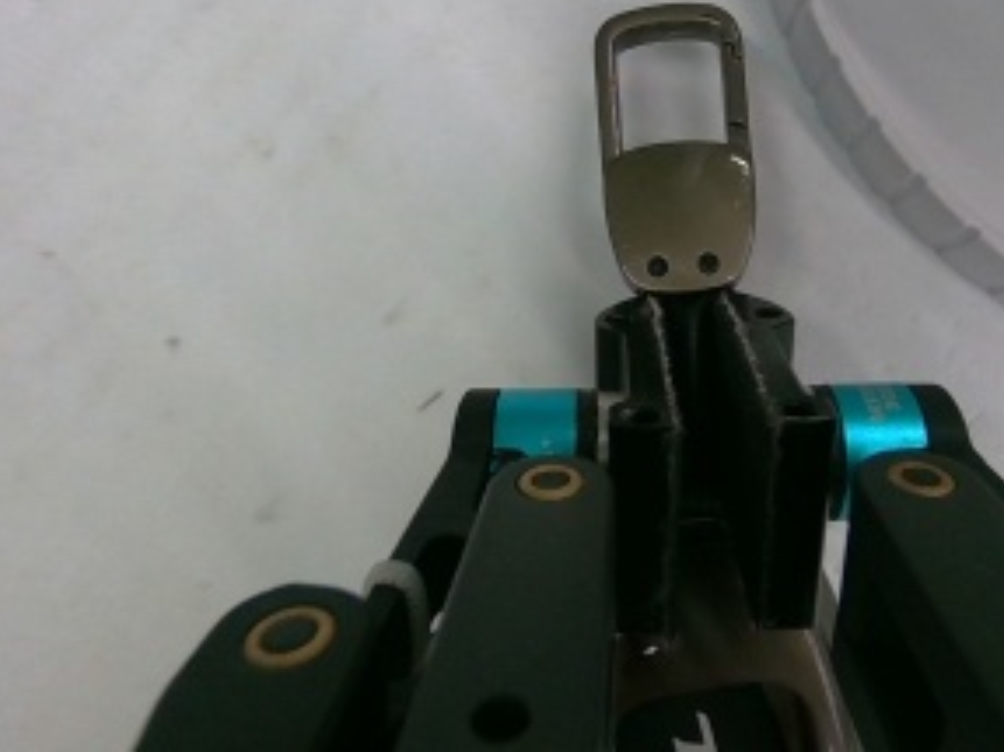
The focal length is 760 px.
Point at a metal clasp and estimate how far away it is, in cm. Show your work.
Position in the image: (676, 183)
Endpoints: (664, 8), (688, 291)
Span in the image = √((688 − 664)² + (291 − 8)²) = 284 px
True span ≈ 3.5 cm
Depth = focal length × true span / span in the image = 760 × 3.5 / 284 = 9.4 cm
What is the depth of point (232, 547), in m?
0.122
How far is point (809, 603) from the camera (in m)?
0.076
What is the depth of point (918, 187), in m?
0.110
